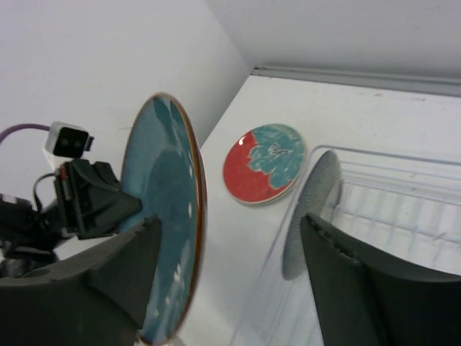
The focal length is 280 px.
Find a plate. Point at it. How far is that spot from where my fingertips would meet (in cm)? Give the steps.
Where the fingertips would meet: at (230, 219), depth ≈ 14.9 cm
Plate: at (263, 163), depth ≈ 67.2 cm
Forward = object depth - fingertip depth = 67.2 - 14.9 = 52.3 cm
Right of the fingertips ≈ 7.1 cm
Down from the fingertips ≈ -4.9 cm
Total distance = sqrt(forward^2 + right^2 + down^2) = sqrt(52.3^2 + 7.1^2 + (-4.9)^2) = 53.0 cm
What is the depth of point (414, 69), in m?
0.60
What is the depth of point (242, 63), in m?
0.94
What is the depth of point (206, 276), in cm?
64.0
